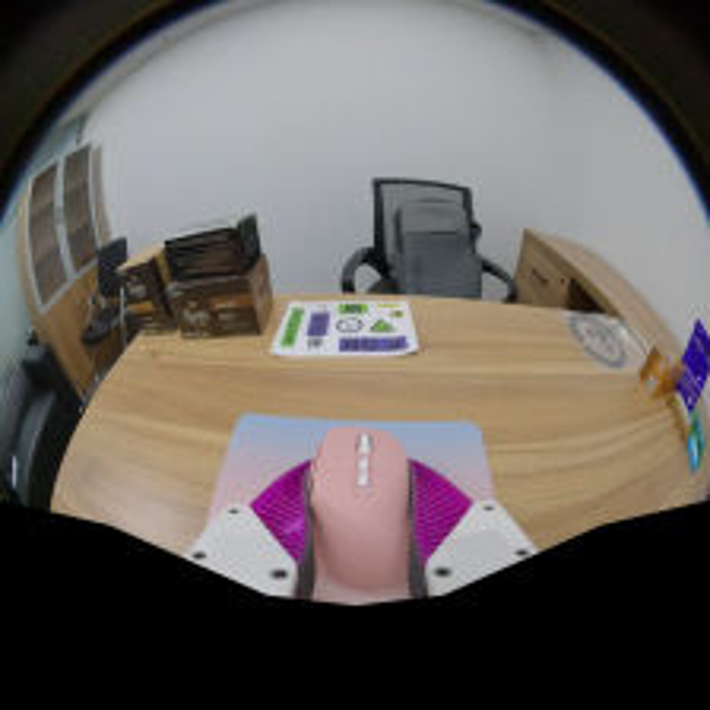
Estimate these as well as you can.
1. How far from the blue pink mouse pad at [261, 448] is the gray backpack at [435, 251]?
roughly 89.7 cm
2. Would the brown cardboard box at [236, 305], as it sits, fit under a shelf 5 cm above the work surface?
no
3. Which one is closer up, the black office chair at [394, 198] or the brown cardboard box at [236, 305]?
the brown cardboard box
